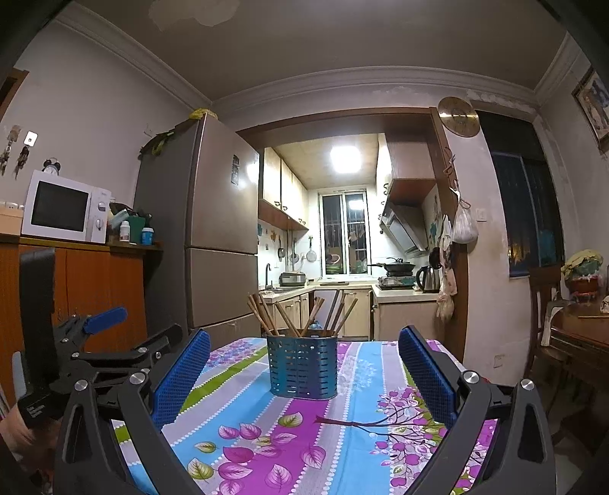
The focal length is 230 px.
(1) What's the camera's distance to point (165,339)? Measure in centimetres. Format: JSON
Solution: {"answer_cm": 15}
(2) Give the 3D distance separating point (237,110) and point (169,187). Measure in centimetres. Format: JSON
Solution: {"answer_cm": 119}
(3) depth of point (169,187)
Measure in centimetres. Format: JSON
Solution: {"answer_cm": 102}
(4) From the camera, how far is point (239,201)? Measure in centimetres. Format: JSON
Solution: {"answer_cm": 126}
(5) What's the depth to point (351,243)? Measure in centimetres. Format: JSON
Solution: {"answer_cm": 373}
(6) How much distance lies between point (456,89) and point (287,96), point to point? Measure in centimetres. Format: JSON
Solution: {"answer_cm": 143}
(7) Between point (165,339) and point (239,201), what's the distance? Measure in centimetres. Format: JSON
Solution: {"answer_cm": 120}
